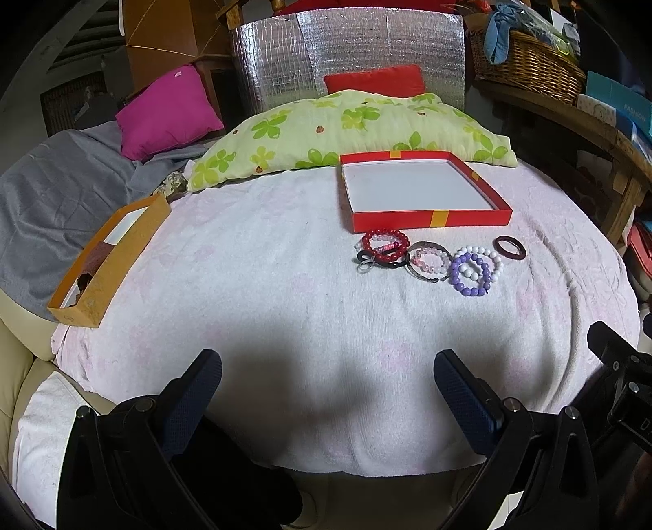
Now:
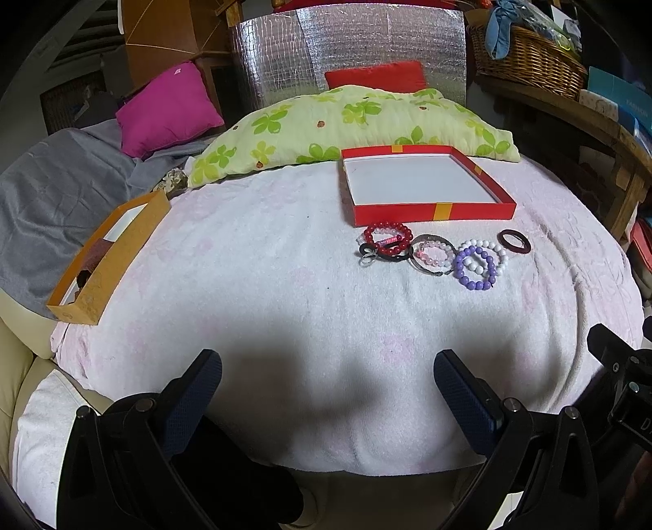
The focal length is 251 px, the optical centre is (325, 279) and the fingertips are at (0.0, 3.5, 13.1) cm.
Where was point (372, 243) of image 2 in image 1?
[369, 250]
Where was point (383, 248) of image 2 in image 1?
[380, 255]
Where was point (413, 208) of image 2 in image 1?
[410, 215]
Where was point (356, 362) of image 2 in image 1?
[354, 367]
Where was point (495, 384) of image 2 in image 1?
[493, 386]
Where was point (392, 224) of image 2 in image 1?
[389, 230]
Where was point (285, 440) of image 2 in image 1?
[286, 442]
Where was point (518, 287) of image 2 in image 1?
[513, 293]
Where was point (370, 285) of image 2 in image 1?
[368, 292]
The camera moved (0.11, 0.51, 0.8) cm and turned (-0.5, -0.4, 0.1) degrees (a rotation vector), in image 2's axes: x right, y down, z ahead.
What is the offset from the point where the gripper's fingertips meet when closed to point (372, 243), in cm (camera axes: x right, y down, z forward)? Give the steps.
Same point in image 1: (369, 250)
Lens distortion: small
Without the rotation = (369, 250) rotated by (0.5, 0.4, -0.1) degrees = (371, 248)
Parallax in y = 248 - 243 = 5 px, too small to triangulate
Depth by eye ≈ 29.5 cm
Right of the camera ≈ 5.6 cm
Down from the camera ≈ -4.4 cm
Offset = (right, down, depth) - fingertips = (5.6, -4.4, 29.5) - (0.0, 3.5, 13.1) = (5.6, -7.9, 16.4) cm
Between the fingers? no
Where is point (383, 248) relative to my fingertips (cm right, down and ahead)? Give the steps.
Same point in image 1: (380, 255)
Lens distortion: small
Without the rotation = (380, 255) rotated by (0.5, 0.4, -0.1) degrees = (382, 253)
Parallax in y = 253 - 248 = 5 px, too small to triangulate
Depth by eye ≈ 28.8 cm
Right of the camera ≈ 6.8 cm
Down from the camera ≈ -3.7 cm
Offset = (right, down, depth) - fingertips = (6.8, -3.7, 28.8) - (0.0, 3.5, 13.1) = (6.8, -7.2, 15.7) cm
Between the fingers? no
